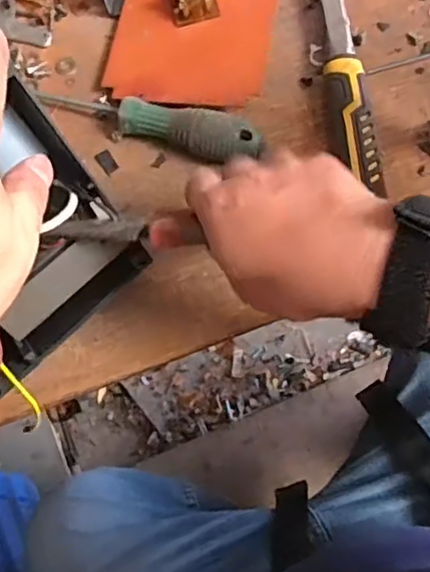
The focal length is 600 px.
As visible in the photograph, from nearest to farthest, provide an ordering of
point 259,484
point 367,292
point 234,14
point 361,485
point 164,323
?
point 367,292
point 164,323
point 234,14
point 361,485
point 259,484

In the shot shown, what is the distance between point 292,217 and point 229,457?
805 mm

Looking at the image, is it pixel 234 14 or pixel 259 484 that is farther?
pixel 259 484

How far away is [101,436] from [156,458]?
0.117 metres

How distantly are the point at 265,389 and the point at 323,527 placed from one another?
1.843 feet

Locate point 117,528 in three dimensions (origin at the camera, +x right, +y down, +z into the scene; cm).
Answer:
(-9.1, 22.9, 56.8)

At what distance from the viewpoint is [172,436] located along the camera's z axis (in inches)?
40.96

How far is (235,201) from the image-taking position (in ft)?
0.957

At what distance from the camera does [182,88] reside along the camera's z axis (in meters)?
0.465

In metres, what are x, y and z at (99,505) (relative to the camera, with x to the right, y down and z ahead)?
(-0.113, 0.215, 0.591)

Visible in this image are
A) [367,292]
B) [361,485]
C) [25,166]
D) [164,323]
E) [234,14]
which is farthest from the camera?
[361,485]

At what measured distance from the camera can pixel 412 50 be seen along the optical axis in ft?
1.569

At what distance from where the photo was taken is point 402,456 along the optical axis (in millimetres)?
534

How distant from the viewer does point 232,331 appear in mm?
416

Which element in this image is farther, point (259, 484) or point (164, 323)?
point (259, 484)

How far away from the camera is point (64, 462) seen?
1.054 m

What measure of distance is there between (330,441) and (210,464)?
0.678 ft

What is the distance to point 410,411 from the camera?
56.3 centimetres

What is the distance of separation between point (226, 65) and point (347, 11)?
11.2 cm

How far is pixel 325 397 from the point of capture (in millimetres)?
1047

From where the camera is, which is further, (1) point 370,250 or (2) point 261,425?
(2) point 261,425

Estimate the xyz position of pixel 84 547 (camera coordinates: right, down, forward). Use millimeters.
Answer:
(-118, 238, 550)

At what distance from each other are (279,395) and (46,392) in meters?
0.715
